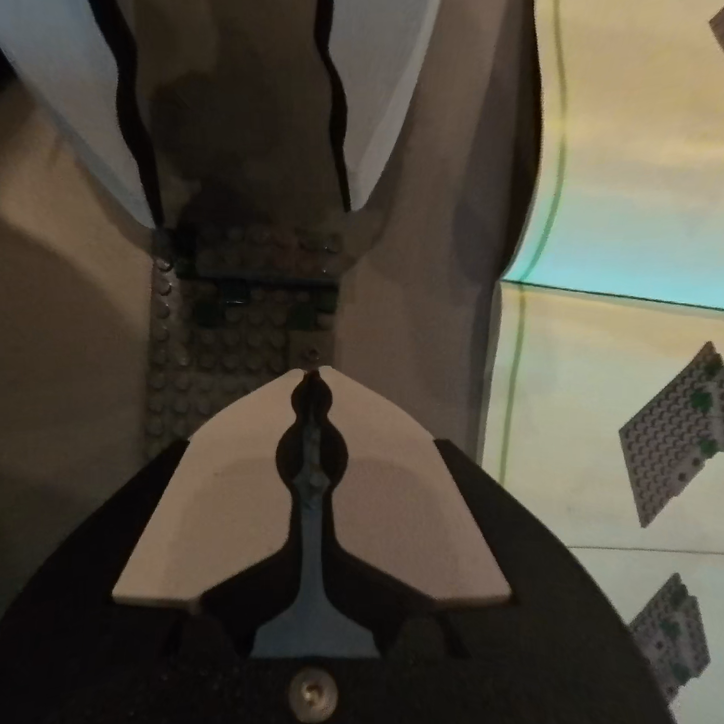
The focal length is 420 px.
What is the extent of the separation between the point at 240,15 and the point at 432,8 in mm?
97

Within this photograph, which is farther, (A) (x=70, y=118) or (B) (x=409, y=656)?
(A) (x=70, y=118)

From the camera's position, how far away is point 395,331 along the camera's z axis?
0.162 meters

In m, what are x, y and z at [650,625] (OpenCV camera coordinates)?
(0.116, 0.110, 0.177)

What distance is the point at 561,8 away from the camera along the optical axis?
0.177 m

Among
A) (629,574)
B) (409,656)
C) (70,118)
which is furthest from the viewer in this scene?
(629,574)

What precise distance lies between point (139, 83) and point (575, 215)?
15.7cm

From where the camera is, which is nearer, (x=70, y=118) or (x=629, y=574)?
(x=70, y=118)

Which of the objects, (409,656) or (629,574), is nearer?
(409,656)

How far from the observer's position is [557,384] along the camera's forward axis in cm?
17.3

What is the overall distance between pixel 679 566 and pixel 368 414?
16.6cm

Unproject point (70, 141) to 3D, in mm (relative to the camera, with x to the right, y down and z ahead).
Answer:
(-73, -54, 101)

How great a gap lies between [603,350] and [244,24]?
0.180 metres

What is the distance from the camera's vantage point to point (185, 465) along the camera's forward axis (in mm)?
83

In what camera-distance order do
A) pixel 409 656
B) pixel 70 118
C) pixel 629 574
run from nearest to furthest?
pixel 409 656, pixel 70 118, pixel 629 574

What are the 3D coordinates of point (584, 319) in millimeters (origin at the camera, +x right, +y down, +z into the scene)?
(84, -15, 177)

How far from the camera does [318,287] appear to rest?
15.0cm

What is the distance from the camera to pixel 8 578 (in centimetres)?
12.1

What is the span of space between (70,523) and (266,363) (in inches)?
3.43

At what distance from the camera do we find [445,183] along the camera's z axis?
17.1 centimetres

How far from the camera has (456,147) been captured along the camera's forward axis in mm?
173

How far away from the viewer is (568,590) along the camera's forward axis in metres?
0.066

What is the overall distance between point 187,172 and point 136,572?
0.135 m
